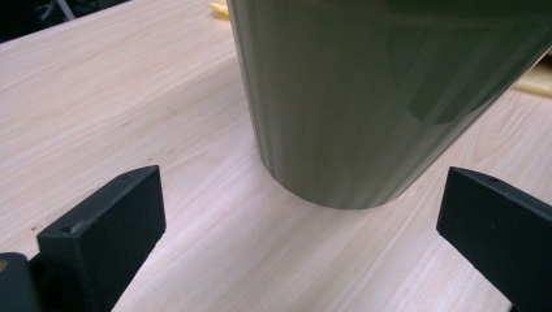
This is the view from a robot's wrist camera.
The spot at (391,202) is at a depth of 9.5 inches.
The spot at (461,269) sits 8.2 inches from the camera.
In this image, the depth of the spot at (280,161) is roughly 8.4 inches.
